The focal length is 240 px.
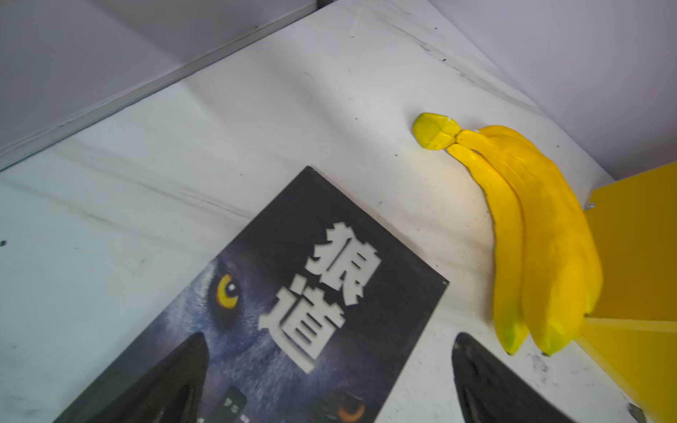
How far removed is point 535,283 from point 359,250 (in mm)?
136

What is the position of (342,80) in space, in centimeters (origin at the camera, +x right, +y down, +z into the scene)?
(0.4, -13.8, 27.2)

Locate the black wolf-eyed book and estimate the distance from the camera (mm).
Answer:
(292,295), 173 mm

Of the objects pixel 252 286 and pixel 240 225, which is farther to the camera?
pixel 240 225

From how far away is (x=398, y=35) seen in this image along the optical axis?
1.062ft

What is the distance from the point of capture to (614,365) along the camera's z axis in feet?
0.79

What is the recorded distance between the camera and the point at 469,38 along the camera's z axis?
0.39 meters

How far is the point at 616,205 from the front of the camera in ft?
0.94

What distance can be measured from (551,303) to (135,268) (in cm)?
28.8

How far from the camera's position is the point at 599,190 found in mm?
321

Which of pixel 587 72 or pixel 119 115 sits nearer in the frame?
pixel 119 115

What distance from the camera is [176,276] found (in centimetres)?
17.0

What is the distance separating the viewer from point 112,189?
17.5 cm

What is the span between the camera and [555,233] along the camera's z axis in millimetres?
194

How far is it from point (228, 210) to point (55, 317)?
115 millimetres

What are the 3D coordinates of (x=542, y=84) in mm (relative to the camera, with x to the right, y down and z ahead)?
(312, -183, 377)

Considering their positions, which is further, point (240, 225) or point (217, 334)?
point (240, 225)

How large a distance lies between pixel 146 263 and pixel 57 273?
49 mm
